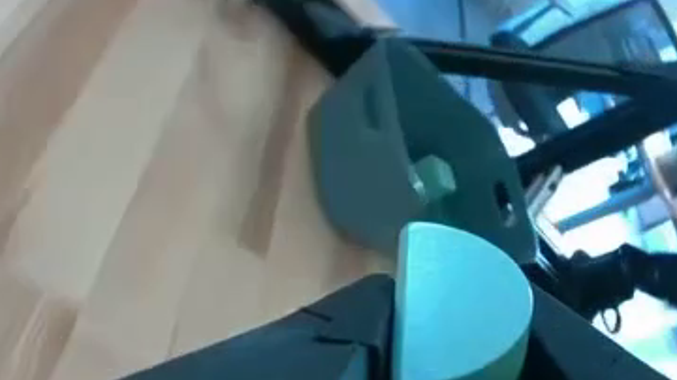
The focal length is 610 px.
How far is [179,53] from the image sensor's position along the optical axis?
38.4 cm

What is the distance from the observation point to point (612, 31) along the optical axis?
269.2 centimetres

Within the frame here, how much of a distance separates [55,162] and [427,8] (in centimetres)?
340.3

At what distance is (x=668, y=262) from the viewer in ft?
2.25

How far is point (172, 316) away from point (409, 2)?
3175 millimetres

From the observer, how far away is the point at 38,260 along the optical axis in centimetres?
25.7

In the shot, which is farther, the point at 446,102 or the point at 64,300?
the point at 446,102

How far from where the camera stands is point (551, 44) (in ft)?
9.27

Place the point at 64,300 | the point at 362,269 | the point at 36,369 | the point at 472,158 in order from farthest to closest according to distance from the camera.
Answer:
the point at 472,158 → the point at 362,269 → the point at 64,300 → the point at 36,369

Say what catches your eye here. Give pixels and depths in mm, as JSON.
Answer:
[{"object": "teal block", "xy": [448, 348], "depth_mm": 75}]

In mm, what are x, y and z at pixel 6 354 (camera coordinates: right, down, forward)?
(-122, 61, 232)

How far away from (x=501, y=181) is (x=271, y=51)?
0.24 m

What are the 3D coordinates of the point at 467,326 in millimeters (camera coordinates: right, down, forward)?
(17, 18, 79)

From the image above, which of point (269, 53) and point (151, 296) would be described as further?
point (269, 53)

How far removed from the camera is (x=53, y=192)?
0.28 meters

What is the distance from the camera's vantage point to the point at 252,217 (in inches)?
14.59

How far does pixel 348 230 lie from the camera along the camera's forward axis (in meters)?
0.42

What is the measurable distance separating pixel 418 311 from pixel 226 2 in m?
0.41
